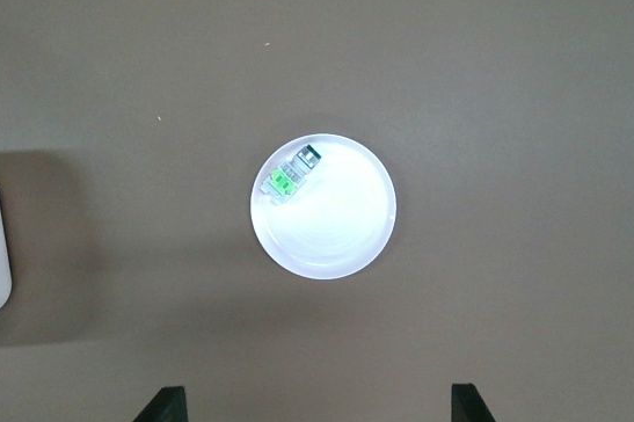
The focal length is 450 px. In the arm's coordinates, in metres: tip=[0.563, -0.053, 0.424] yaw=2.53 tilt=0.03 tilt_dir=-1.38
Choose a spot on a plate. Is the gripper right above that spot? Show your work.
Plate: at (327, 233)
Going straight down, the gripper lands at: (344, 244)
Error right in the picture: about -0.022 m
Error up in the picture: about 0.015 m
Picture right, in the arm's axes = (cos(yaw), sin(yaw)) = (cos(2.53), sin(2.53)) = (-0.819, 0.574)
Picture up, in the arm's axes = (-sin(yaw), cos(yaw)) = (-0.574, -0.819)
Move = error right * picture right + error up * picture up = -0.022 * (-0.819, 0.574) + 0.015 * (-0.574, -0.819) = (0.009, -0.025) m
Target = tip + move = (0.563, -0.053) + (0.009, -0.025) = (0.572, -0.078) m
Length of the move = sqrt(0.009^2 + (-0.025)^2) = 0.027 m
Lined up (within 0.02 m)? 0.027 >= 0.02, so no
